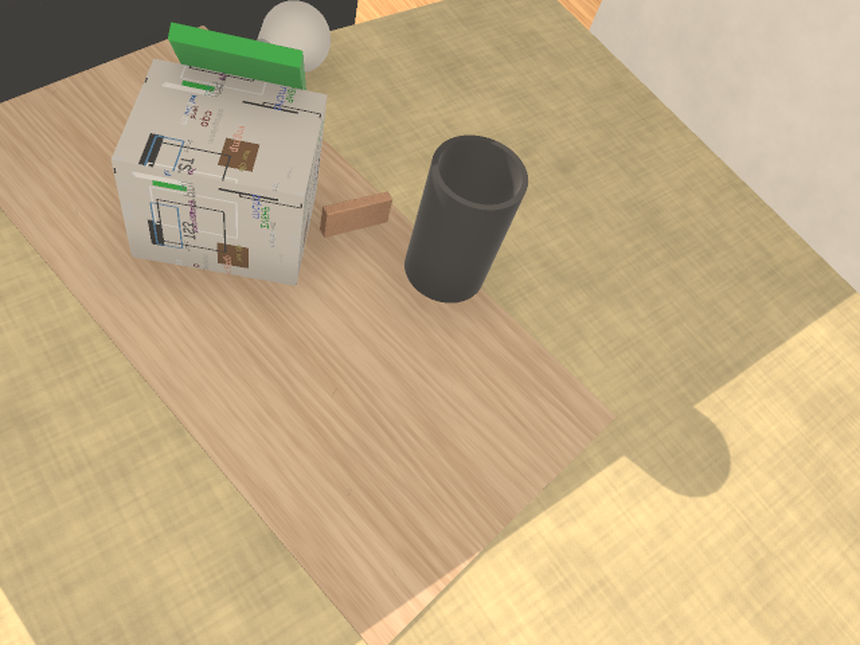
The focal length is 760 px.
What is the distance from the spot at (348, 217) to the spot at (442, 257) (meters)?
0.087
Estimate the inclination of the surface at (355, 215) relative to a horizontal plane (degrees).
89
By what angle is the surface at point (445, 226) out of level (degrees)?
89
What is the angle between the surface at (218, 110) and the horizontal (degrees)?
0
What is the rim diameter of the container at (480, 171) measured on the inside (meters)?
0.055
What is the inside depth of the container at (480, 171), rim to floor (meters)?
0.102
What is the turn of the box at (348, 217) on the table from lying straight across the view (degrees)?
26
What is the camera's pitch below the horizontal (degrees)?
56
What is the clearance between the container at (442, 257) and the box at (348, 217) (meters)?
0.027
